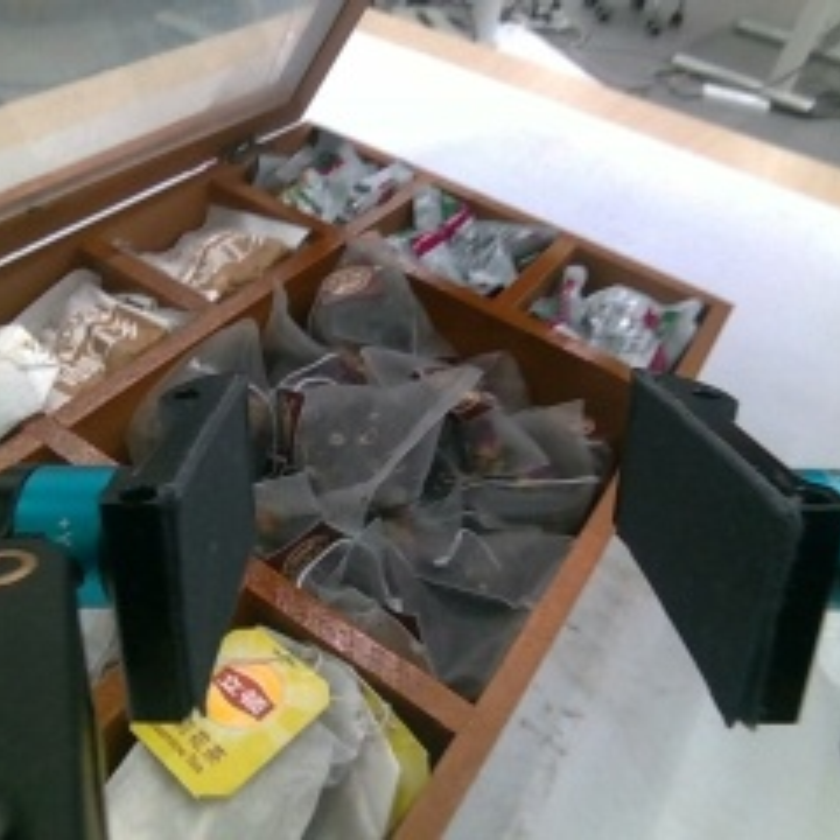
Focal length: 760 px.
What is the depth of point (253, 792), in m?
0.13
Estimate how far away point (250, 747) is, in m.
0.14
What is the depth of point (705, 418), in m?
0.09
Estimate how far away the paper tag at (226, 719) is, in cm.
14.2
